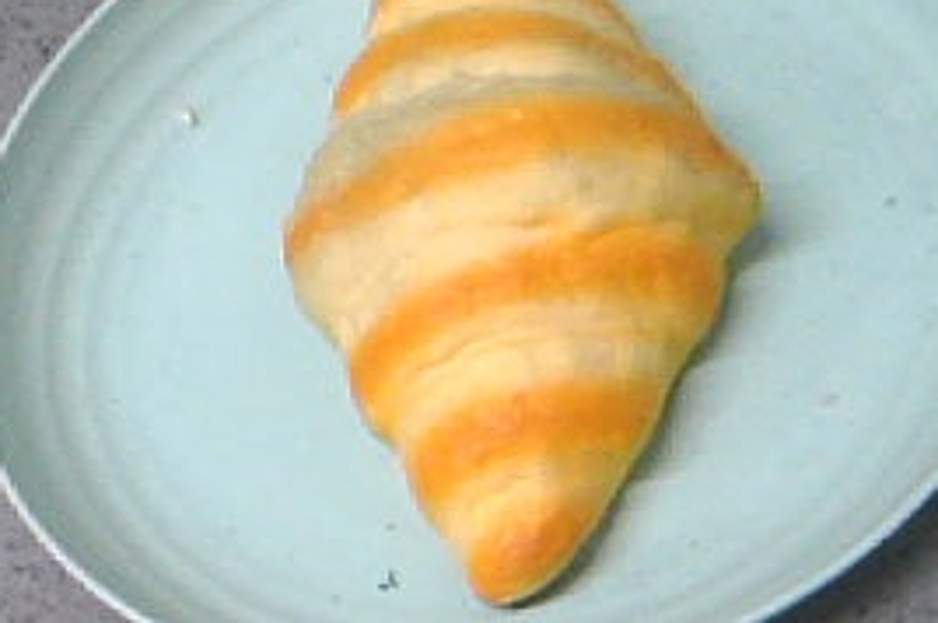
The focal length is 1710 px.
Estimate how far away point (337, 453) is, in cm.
33.1
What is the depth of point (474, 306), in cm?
29.3
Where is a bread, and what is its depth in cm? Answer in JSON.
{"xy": [523, 215], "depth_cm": 29.1}
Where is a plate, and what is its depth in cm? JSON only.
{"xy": [173, 428], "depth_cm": 34.3}
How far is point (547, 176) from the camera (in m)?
0.290
